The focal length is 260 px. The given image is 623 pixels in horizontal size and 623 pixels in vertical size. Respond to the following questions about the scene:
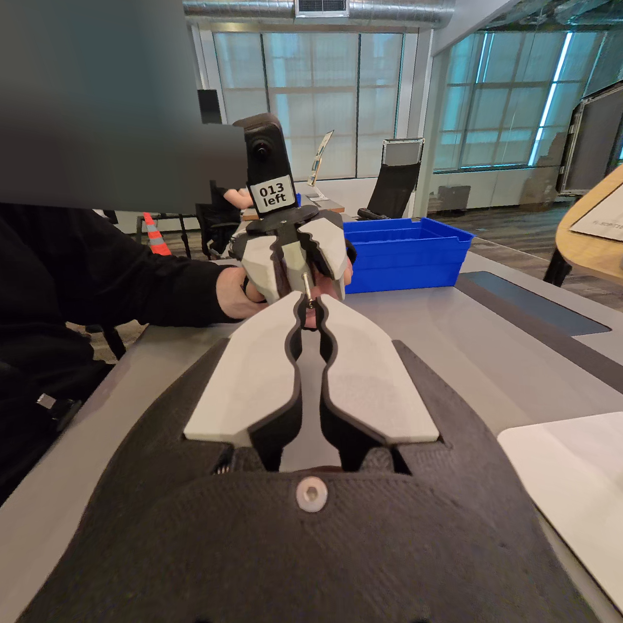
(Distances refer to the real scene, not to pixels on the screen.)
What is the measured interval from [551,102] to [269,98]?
4.872 metres

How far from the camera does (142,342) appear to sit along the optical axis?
1.310 ft

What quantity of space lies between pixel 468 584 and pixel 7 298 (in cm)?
36.7

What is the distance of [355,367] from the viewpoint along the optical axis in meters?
0.084

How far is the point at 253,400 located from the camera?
73 millimetres

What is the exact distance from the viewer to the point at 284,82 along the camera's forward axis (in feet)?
13.844

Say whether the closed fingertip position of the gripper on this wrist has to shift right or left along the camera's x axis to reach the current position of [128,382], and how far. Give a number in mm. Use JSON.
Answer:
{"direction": "left", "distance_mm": 226}

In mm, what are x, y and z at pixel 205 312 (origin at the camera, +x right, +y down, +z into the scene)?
(-160, 2, 394)

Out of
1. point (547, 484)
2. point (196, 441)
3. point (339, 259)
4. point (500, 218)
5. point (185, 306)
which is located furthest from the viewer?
point (500, 218)

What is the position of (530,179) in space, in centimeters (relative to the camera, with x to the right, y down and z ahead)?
(407.9, -245.6, 487.8)

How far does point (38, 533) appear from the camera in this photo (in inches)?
7.34

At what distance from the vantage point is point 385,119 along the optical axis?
4.619m

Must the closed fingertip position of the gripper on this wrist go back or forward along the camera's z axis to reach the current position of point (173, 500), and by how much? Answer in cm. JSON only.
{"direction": "back", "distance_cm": 9.6}

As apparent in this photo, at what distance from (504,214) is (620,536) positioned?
20.393 ft

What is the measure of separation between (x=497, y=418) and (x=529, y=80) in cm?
674.6

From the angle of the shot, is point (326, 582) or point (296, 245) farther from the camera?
point (296, 245)

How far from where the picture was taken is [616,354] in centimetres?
32.5

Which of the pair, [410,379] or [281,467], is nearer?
[410,379]

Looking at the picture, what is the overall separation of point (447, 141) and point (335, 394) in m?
6.106

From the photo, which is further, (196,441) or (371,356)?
(371,356)

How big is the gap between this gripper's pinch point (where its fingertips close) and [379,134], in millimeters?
5704

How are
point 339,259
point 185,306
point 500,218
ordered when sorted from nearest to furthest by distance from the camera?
1. point 339,259
2. point 185,306
3. point 500,218

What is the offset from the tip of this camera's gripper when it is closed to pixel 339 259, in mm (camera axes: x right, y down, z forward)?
(18, -25, 21)

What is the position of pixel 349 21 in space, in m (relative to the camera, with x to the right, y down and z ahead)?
(0.505, -3.842, 3.463)

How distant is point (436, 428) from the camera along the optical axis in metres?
0.066

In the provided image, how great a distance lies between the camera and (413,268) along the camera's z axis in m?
0.492

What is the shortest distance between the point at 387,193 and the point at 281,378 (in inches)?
58.55
